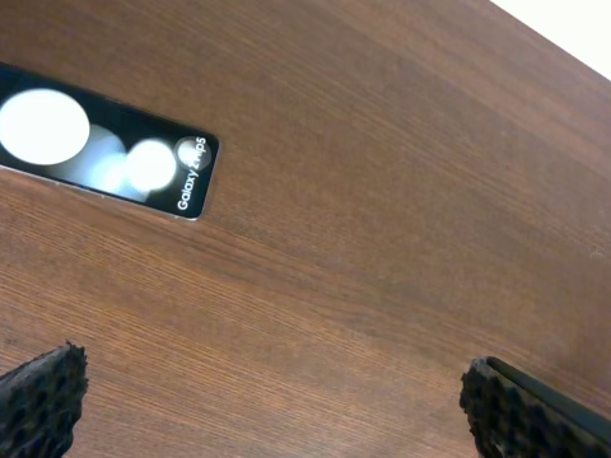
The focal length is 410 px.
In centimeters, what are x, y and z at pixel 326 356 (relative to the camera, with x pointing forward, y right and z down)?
(31.4, 1.6, 9.7)

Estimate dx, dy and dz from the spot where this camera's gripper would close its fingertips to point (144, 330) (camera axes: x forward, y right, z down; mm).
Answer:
(176, -102, 34)

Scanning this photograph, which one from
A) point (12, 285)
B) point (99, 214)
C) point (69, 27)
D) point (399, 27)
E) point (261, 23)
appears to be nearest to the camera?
point (12, 285)

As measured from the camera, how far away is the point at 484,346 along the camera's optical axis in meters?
0.370

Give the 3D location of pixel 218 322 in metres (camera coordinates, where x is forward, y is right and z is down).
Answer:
(0.290, -0.062, 0.066)

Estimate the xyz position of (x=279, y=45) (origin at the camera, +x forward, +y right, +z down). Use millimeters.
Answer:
(371, -24, -166)

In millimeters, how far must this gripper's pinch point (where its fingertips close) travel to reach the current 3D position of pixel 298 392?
222

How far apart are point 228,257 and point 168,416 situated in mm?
114

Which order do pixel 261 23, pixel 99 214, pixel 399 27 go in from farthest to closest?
pixel 399 27 → pixel 261 23 → pixel 99 214

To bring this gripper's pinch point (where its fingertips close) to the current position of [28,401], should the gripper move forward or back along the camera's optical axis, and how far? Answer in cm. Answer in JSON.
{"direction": "back", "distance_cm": 2.3}

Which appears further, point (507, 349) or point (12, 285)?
point (507, 349)

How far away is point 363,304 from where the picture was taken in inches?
13.27

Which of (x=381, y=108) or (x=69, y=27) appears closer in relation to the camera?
(x=69, y=27)

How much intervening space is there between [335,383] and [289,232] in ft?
0.395

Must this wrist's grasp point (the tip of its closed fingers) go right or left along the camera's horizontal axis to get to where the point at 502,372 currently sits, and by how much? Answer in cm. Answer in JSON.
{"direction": "right", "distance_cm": 4.7}

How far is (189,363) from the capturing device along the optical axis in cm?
27.6

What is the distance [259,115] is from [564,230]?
34.1 centimetres

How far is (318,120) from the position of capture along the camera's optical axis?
1.200 feet

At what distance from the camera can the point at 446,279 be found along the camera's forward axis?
0.374m

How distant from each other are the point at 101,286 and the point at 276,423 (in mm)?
153

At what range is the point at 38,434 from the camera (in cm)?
7.6

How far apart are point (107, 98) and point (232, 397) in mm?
235

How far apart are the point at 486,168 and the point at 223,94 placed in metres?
0.271

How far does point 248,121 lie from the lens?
0.340m

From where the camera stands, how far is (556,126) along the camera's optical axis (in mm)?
485

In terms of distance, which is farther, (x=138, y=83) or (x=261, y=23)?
(x=261, y=23)

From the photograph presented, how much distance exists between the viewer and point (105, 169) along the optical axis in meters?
0.281
